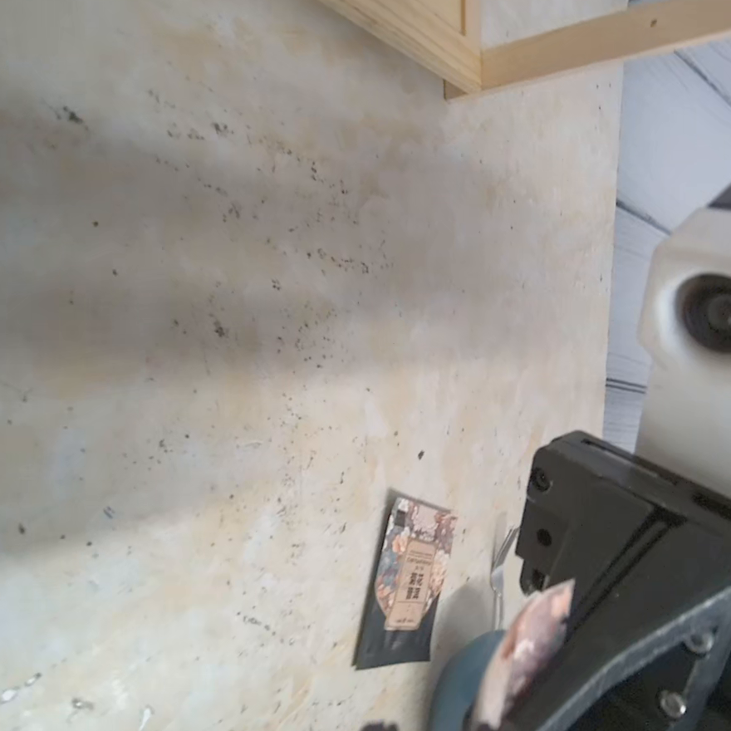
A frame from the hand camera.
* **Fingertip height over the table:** 12.7 centimeters
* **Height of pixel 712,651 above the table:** 16.6 centimeters
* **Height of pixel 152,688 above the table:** 0.0 centimeters
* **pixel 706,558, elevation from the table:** 16.3 centimeters
